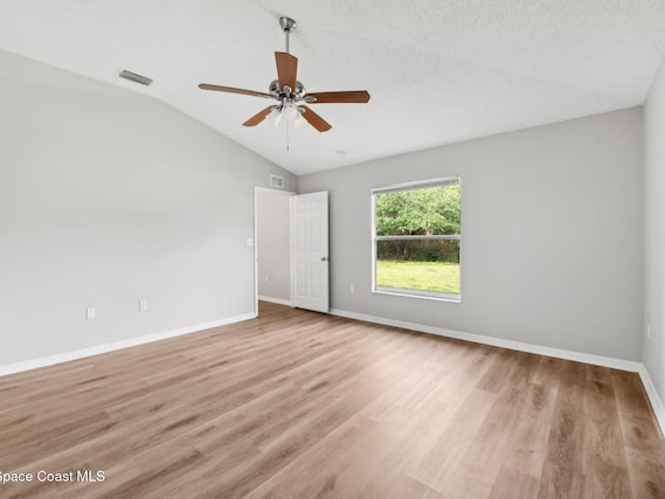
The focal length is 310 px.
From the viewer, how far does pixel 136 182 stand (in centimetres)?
379

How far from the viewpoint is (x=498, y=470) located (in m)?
1.71

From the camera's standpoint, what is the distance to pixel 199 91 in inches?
145

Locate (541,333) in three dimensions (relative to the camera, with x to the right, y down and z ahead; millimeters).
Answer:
(2277, 919, 3477)

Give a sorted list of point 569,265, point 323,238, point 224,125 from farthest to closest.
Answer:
1. point 323,238
2. point 224,125
3. point 569,265

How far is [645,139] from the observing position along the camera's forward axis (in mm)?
2874

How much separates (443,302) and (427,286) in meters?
0.40

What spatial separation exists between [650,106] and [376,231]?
10.3ft

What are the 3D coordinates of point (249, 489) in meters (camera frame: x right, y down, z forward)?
(-0.42, 1.20, 1.53)

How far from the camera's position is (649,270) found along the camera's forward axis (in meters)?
2.75

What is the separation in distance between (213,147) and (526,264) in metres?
4.40

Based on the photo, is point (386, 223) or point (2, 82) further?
point (386, 223)

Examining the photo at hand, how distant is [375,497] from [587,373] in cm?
263

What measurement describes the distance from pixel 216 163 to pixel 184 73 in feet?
4.56

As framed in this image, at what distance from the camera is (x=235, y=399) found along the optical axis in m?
2.43

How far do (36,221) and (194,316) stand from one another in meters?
2.08

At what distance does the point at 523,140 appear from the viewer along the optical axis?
3.56m

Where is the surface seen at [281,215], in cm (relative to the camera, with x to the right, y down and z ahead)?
(-112, -73, 660)

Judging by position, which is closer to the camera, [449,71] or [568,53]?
[568,53]

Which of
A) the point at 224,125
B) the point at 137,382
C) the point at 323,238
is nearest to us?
the point at 137,382

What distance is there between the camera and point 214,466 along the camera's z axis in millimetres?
1683

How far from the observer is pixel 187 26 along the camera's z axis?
105 inches

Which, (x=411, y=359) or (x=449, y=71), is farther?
(x=411, y=359)
